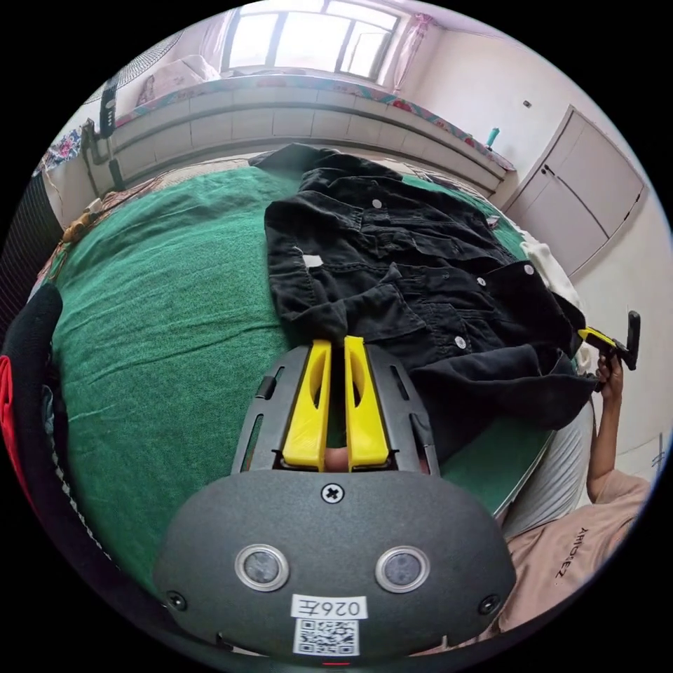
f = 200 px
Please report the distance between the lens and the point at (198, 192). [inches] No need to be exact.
9 inches.
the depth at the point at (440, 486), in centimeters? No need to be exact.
5 centimeters.
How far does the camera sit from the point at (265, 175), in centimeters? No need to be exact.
27 centimeters.
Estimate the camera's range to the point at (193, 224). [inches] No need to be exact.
9 inches.
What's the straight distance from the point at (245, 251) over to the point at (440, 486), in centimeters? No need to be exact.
26 centimeters.
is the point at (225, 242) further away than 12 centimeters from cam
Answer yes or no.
Yes.
